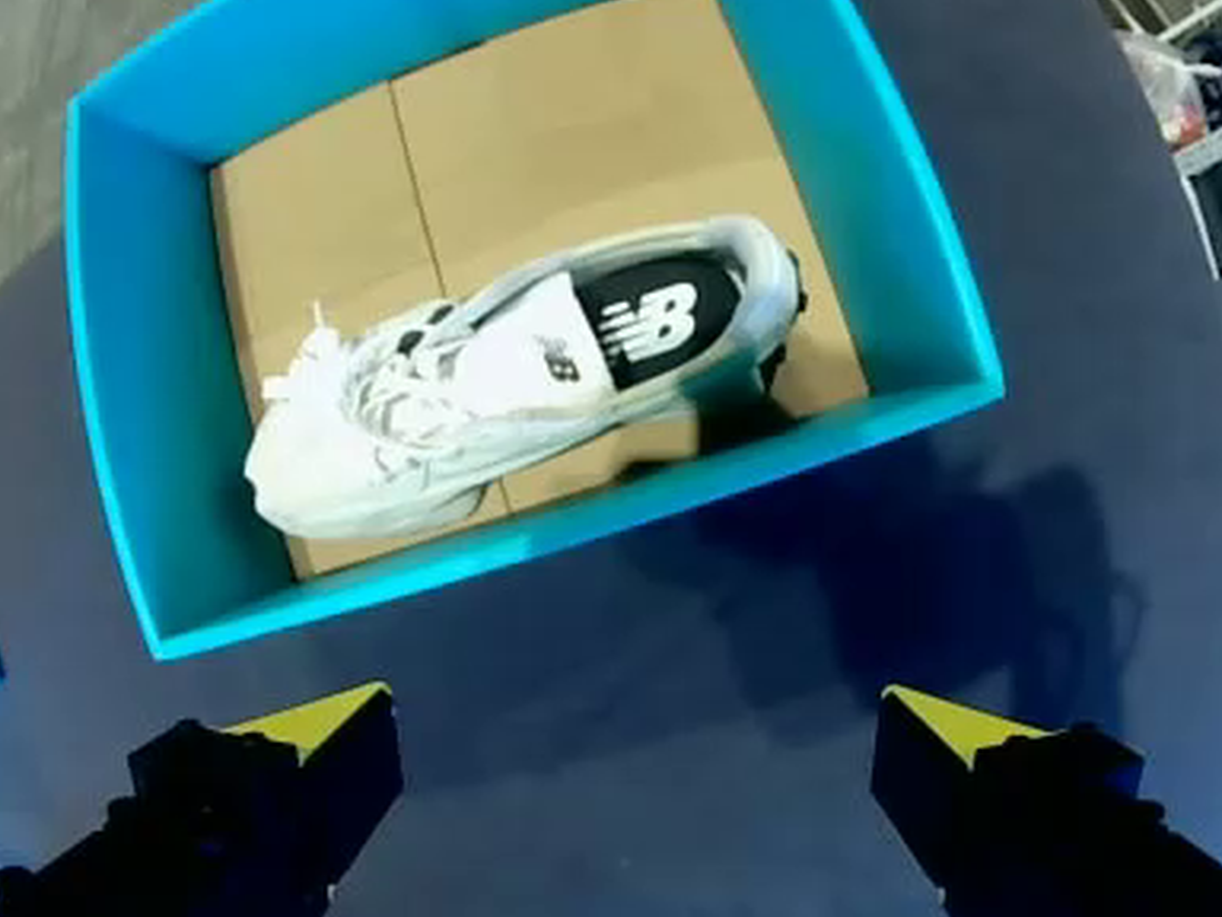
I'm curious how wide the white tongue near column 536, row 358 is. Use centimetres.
4.5 cm wide.
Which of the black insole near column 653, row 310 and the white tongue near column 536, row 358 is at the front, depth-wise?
The white tongue, it seems.
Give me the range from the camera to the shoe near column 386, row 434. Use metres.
Estimated at 0.275 m.
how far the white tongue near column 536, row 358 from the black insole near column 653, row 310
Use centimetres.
About 7.6 cm apart.
